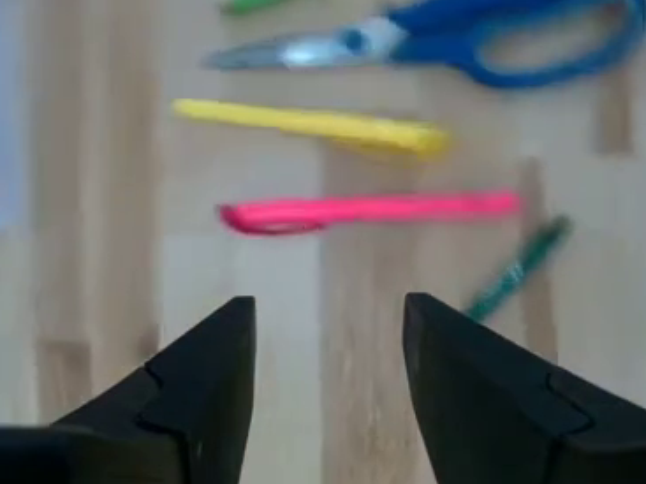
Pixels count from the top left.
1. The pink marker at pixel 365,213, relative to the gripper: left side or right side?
Right.
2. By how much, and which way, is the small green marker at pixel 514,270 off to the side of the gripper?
Right by 9.0 centimetres.
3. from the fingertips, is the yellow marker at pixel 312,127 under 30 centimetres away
Yes.
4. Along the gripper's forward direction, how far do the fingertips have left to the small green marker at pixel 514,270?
12.7 centimetres.
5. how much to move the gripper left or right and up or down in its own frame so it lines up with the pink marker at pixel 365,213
Right by 2.8 centimetres, then down by 3.0 centimetres.
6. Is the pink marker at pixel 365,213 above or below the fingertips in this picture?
Above.
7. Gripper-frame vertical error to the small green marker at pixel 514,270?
Down by 4.7 centimetres.
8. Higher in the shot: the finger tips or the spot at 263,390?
The finger tips.
